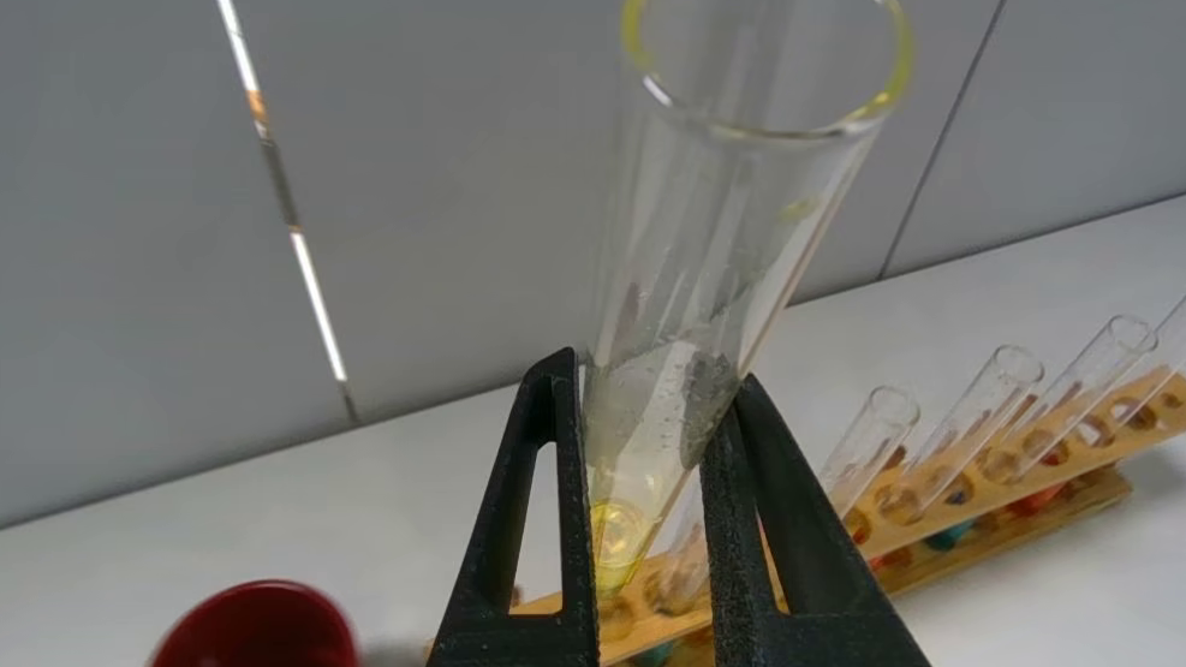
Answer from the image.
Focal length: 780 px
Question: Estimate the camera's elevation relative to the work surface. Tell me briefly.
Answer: It's 39.1cm up.

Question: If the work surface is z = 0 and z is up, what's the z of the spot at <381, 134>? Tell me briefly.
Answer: It's 19.2cm up.

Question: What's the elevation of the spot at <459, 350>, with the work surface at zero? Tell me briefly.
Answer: Its height is 3.9cm.

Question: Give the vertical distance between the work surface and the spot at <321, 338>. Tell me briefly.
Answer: Its height is 7.6cm.

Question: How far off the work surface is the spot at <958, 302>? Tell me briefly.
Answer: It's 0.0cm up.

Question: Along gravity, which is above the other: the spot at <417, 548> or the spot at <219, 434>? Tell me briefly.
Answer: It's the spot at <219, 434>.

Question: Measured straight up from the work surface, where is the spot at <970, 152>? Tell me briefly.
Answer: It's 10.3cm up.

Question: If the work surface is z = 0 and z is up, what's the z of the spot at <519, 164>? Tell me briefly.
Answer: Its height is 16.2cm.

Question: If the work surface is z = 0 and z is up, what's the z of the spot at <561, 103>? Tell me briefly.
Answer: Its height is 19.0cm.

